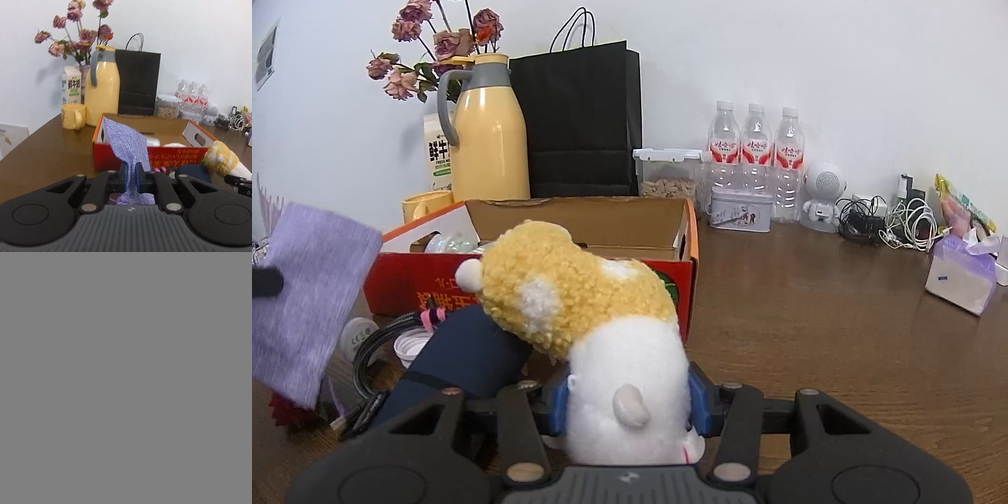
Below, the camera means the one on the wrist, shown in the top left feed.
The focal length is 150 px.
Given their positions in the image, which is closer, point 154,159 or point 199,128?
point 154,159

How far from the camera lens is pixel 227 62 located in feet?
2.184

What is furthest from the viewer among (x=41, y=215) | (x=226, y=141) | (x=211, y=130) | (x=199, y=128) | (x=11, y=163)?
(x=211, y=130)

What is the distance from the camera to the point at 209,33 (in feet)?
2.015

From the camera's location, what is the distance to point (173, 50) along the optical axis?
0.673 m

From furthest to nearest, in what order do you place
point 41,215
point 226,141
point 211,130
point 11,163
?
1. point 211,130
2. point 226,141
3. point 11,163
4. point 41,215

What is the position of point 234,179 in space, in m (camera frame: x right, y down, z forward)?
(0.200, 0.099, 0.199)

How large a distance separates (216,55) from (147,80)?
1.599 ft

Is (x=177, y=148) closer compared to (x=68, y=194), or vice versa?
(x=68, y=194)

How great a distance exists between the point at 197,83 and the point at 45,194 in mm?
848

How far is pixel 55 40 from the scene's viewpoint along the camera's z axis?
0.475 m

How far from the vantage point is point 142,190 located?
0.297 feet

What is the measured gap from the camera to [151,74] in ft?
2.033

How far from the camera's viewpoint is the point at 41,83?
0.752 meters

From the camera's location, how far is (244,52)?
0.620 meters

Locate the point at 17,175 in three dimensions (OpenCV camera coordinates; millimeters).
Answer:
(-247, 109, 243)

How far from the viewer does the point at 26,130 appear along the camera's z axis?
2.807 feet

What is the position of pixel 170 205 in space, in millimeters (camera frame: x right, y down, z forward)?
(21, 38, 59)

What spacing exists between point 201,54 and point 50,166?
864mm

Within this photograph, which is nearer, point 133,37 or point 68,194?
point 68,194

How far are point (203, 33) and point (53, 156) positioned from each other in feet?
3.025

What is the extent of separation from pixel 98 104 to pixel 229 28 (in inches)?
36.27

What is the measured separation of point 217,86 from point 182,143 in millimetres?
525
